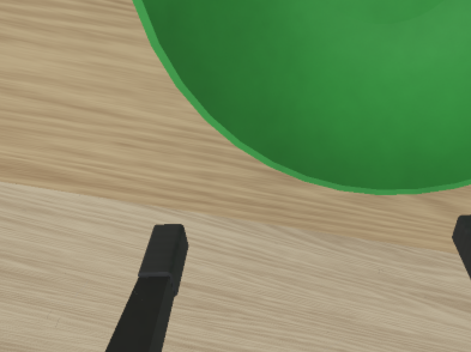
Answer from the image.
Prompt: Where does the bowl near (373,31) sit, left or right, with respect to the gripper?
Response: The bowl near (373,31) is positioned to the gripper's right.

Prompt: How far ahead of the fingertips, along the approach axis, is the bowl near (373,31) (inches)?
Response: Counting only the direction the gripper points, the bowl near (373,31) is ahead of the jaw tips by 3.4 inches.

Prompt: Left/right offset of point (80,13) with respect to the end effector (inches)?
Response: The left/right displacement of point (80,13) relative to the tool tip is 4.1 inches to the left.

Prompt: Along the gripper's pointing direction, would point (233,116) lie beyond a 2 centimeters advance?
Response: yes

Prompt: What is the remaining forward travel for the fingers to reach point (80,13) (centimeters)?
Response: To be level with point (80,13), the gripper must still advance 9.6 centimeters.

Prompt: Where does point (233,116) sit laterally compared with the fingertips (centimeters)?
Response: The side offset from the fingertips to point (233,116) works out to 3.1 centimeters to the left.

